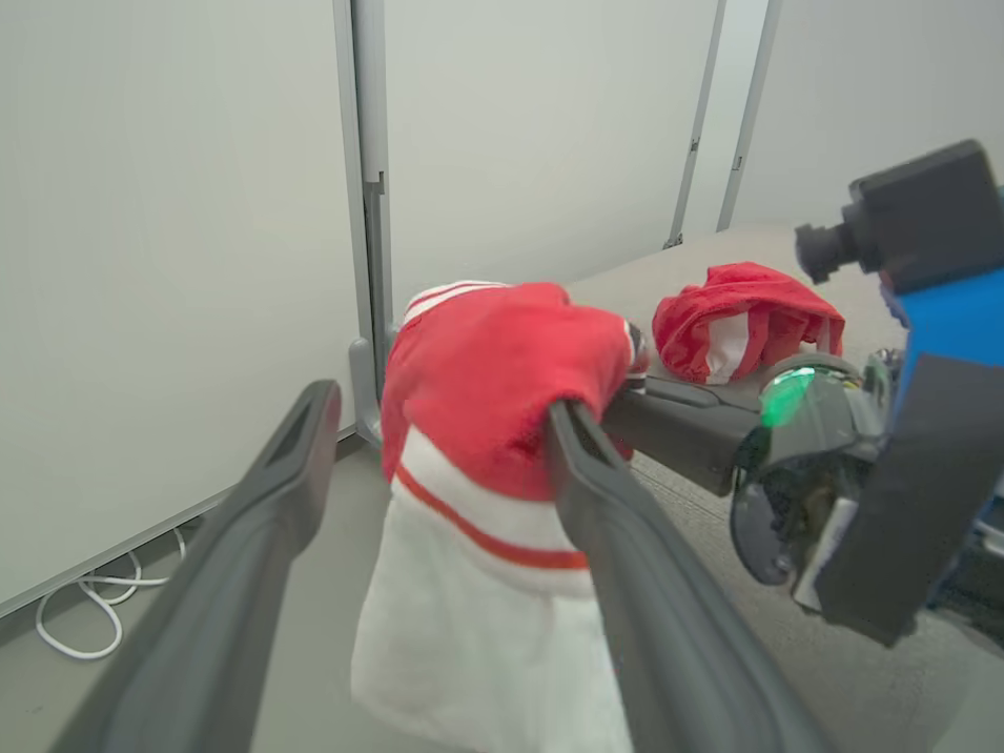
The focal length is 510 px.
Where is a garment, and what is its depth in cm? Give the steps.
Pixel: (737, 323)
Edge pixels: (733, 264), (758, 367)
Size in pixels = √((758 − 733)² + (367 − 264)²) = 106 px
Actual size ≈ 9.5 cm
Depth = focal length × actual size ÷ size in pixels = 510 × 9.5 ÷ 106 = 45.7 cm
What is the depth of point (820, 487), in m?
0.131
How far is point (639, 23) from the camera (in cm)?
105.5
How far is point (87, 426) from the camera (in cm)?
60.0
